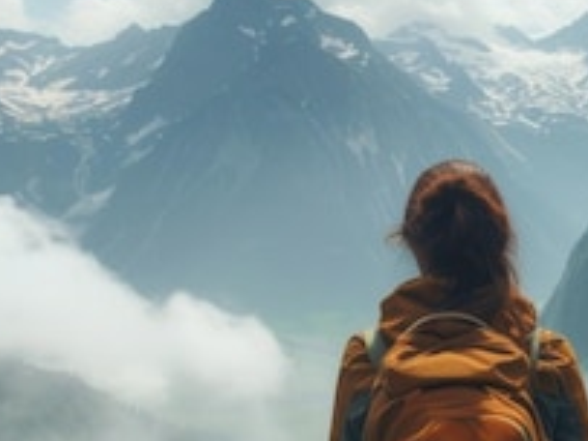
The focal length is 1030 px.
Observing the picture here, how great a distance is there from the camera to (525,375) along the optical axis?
6.84 metres

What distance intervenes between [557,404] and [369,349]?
4.65 ft

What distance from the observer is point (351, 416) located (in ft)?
24.4

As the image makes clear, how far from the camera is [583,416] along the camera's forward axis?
712 cm

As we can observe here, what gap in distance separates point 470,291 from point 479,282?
0.10m

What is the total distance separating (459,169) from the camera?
25.5 feet

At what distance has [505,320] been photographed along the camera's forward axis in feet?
24.0

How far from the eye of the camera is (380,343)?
24.2 feet

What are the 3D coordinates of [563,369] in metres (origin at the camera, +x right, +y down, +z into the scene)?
(1.90, 1.05, 7.00)

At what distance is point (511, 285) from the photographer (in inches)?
295

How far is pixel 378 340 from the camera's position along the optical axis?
7420mm

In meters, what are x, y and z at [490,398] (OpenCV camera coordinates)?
(1.27, 1.15, 6.46)

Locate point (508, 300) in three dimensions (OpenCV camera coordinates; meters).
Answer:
(1.57, 0.58, 7.36)

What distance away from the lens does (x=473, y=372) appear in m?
6.55

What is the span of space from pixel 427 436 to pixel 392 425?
40 cm
